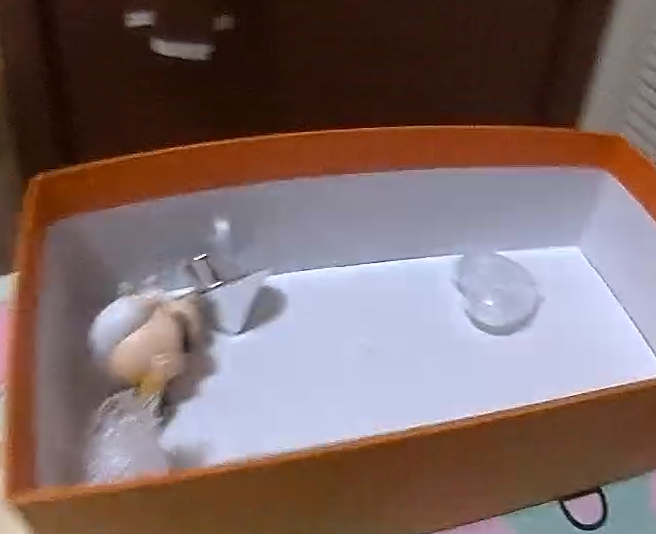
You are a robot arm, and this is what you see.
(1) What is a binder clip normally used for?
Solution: It is used to hold sheets of paper together.
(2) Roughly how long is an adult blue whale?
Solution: About 25 metres
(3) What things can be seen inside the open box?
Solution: A small figurine, a binder clip, a clear round object and a clear crinkly item
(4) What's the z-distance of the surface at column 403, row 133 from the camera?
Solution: 22.3 centimeters.
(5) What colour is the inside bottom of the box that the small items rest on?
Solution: White
